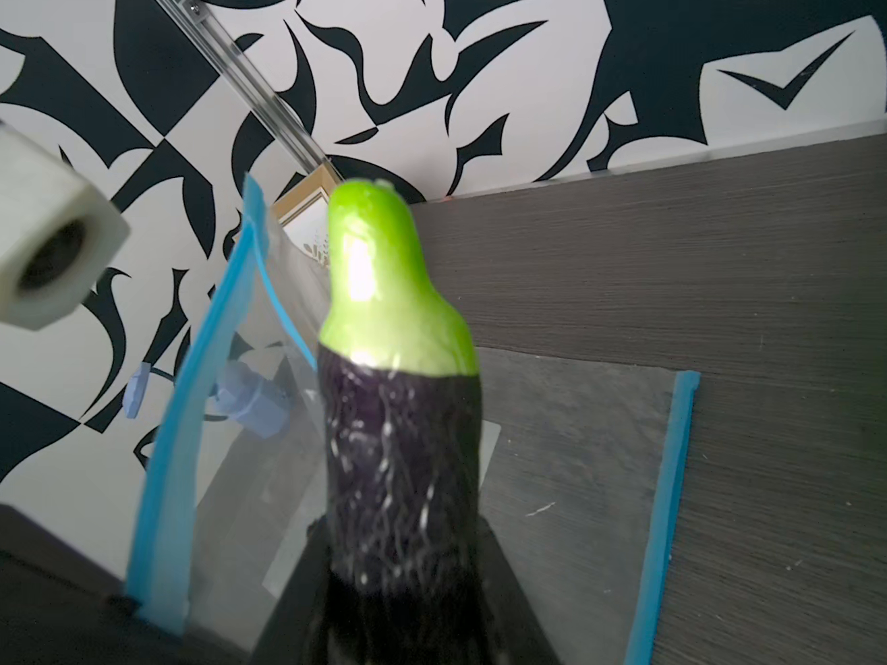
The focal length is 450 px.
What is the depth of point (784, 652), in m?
0.224
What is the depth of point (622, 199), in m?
0.456
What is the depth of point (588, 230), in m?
0.460
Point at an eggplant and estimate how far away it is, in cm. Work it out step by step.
Position in the image: (396, 352)
Edge pixels: (326, 432), (480, 428)
Size in the image = √((480 - 326)² + (432 - 428)²) = 154 px
Real size ≈ 2.4 cm
Depth = focal length · real size / size in the image = 450 · 2.4 / 154 = 7.0 cm
